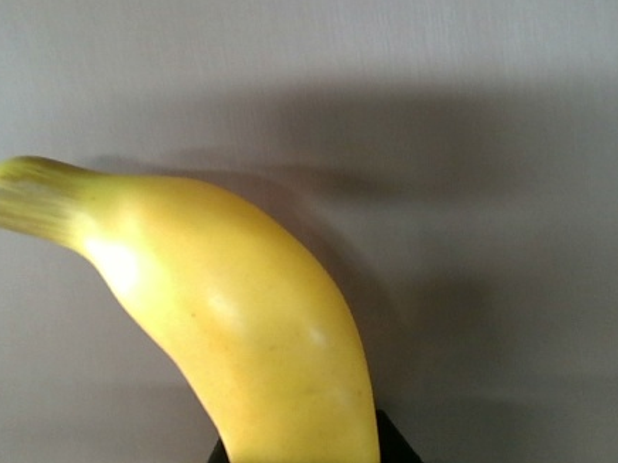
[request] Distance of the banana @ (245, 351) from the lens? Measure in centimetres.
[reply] It's 11.2 centimetres away.
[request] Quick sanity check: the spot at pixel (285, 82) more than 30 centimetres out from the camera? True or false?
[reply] False.
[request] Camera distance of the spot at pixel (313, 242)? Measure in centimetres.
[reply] 14.5 centimetres.
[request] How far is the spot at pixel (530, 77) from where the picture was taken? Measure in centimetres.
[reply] I'd estimate 12.3 centimetres.
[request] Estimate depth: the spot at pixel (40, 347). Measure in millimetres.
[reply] 173 millimetres from the camera.
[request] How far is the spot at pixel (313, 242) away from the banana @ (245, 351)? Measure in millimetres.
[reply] My estimate is 42 millimetres.
